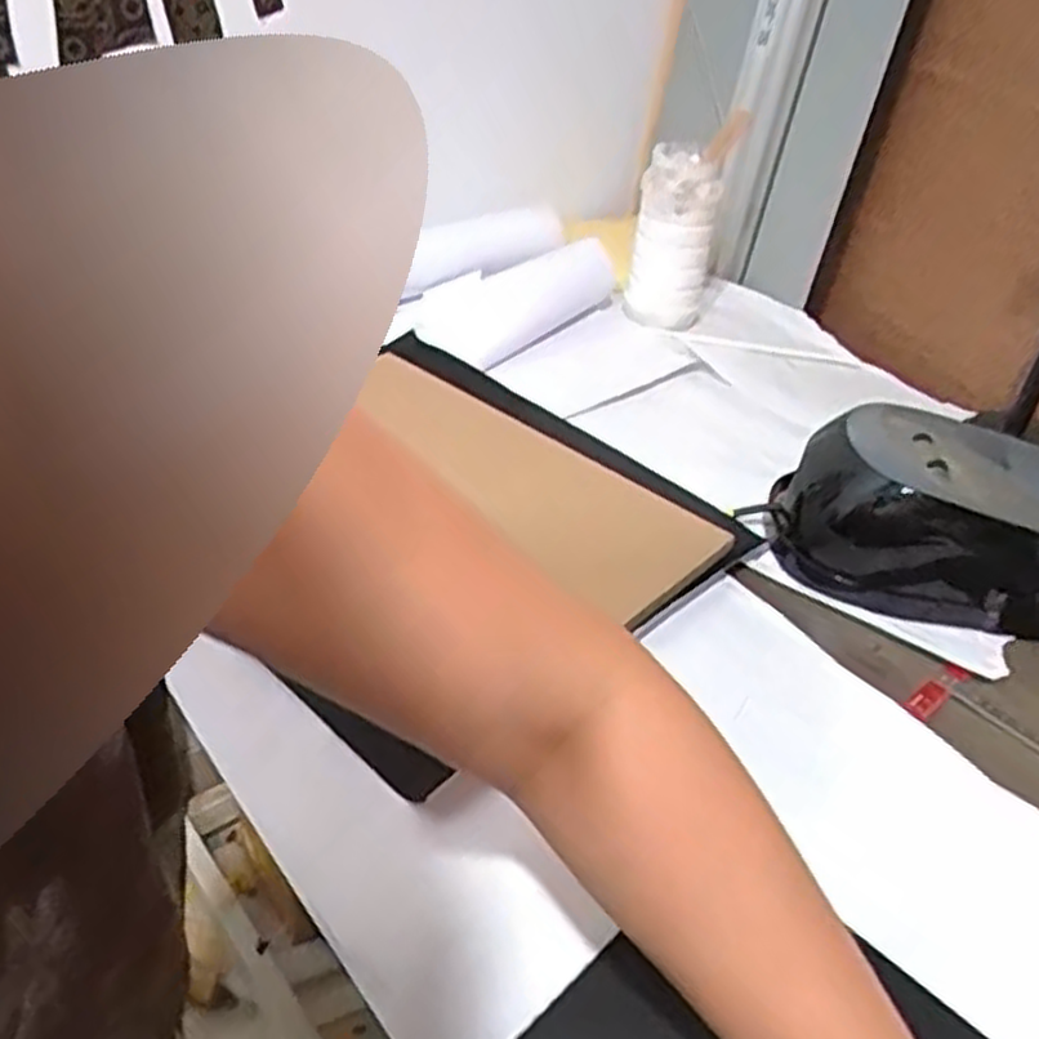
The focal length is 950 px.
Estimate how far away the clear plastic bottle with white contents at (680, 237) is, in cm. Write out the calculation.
Edge pixels: (688, 145), (658, 328)
Real size ≈ 18.7 cm
Size in the image = √((688 − 658)² + (328 − 145)²) = 185 px
Depth = focal length × real size / size in the image = 950 × 18.7 / 185 = 96.0 cm
